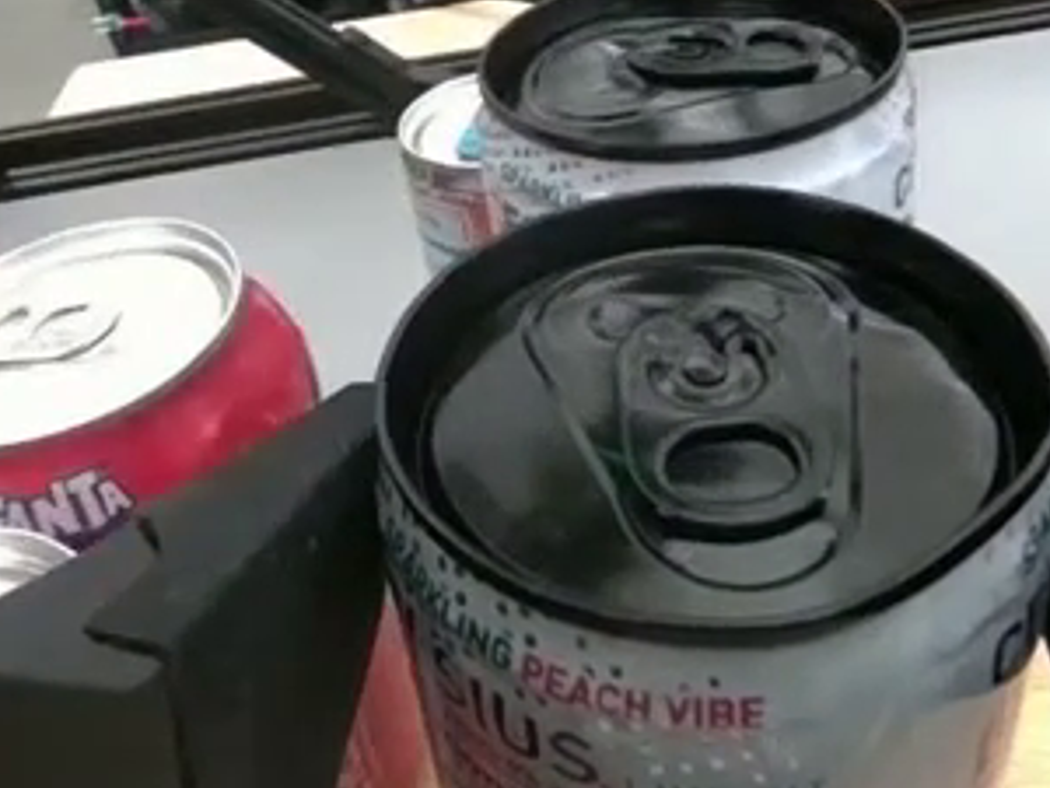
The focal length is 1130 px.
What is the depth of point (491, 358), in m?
0.100
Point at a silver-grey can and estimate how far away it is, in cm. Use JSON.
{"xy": [453, 208], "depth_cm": 26.9}
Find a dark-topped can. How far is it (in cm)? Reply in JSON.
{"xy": [677, 75], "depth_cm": 14.0}
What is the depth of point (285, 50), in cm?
51.3
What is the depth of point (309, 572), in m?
0.079
